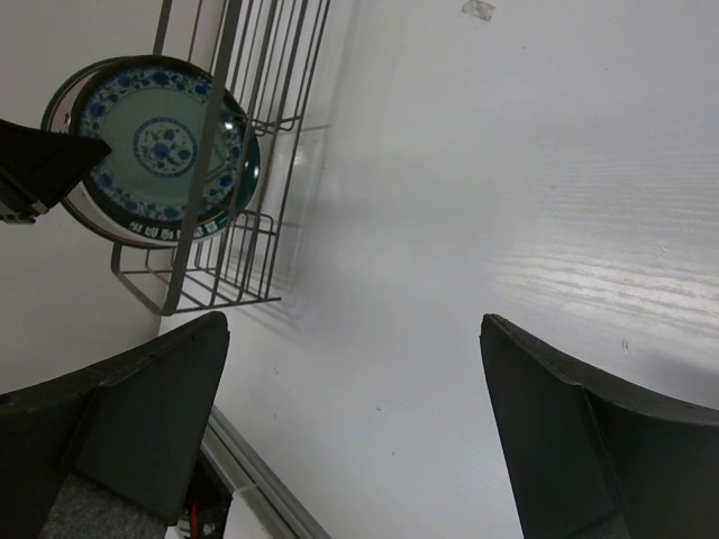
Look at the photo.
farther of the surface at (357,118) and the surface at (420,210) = The surface at (357,118)
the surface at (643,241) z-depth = 19.2 centimetres
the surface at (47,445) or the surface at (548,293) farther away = The surface at (548,293)
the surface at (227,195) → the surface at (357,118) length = 14.6 centimetres
